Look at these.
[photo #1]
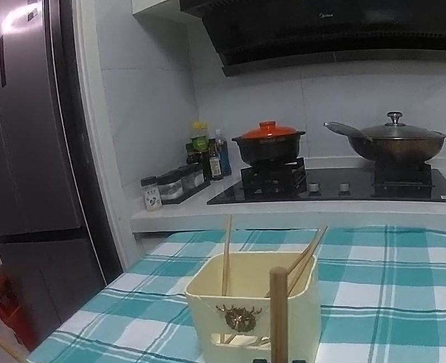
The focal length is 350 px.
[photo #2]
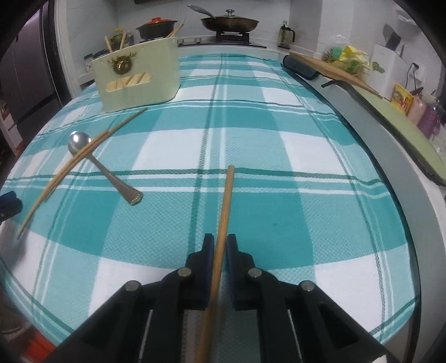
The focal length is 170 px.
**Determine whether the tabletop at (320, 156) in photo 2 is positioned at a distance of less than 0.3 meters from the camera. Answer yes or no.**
Yes.

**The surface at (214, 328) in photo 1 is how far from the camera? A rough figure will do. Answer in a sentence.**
The depth of the surface at (214, 328) in photo 1 is 0.41 meters.

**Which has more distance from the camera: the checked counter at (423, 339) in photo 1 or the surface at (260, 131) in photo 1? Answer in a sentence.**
Of the surface at (260, 131) in photo 1 and the checked counter at (423, 339) in photo 1, the more remote from the camera is the surface at (260, 131) in photo 1.

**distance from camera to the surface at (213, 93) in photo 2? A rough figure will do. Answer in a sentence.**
From the lens, the surface at (213, 93) in photo 2 is about 0.29 meters away.

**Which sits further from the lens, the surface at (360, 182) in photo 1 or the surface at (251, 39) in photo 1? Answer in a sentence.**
Comparing the surface at (360, 182) in photo 1 and the surface at (251, 39) in photo 1, the more distant object is the surface at (251, 39) in photo 1.

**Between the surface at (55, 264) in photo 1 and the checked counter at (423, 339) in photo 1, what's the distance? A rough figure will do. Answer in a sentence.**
The distance of the surface at (55, 264) in photo 1 from the checked counter at (423, 339) in photo 1 is about 1.34 meters.

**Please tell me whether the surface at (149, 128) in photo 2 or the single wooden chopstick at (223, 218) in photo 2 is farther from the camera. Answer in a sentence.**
Between the surface at (149, 128) in photo 2 and the single wooden chopstick at (223, 218) in photo 2, the one lying at greater depth is the surface at (149, 128) in photo 2.

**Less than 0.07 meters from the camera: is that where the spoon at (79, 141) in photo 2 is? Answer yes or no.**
No.

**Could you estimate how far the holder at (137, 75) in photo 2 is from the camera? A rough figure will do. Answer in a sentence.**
Looking through the camera, the holder at (137, 75) in photo 2 is about 0.22 meters away.

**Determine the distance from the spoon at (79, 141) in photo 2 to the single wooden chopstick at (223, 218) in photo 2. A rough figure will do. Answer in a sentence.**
A straight line from the spoon at (79, 141) in photo 2 to the single wooden chopstick at (223, 218) in photo 2 would be 0.24 meters long.

